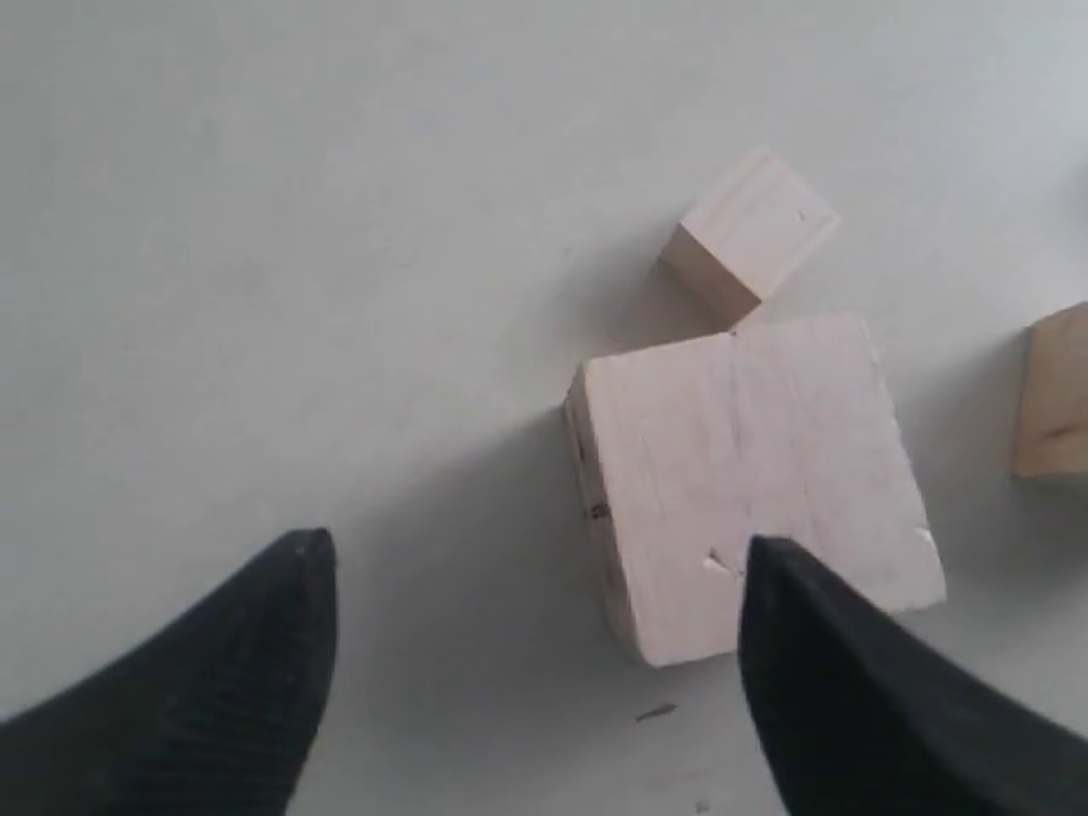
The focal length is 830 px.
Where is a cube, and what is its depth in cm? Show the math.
Position in the image: (760, 221)
Endpoints: (693, 290), (802, 181)
Size in pixels = √((802 − 693)² + (290 − 181)²) = 154 px
True size ≈ 5.3 cm
Depth = focal length × true size / size in pixels = 830 × 5.3 / 154 = 28.6 cm
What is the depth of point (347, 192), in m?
0.321
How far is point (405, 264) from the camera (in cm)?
31.6
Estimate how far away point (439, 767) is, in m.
0.280
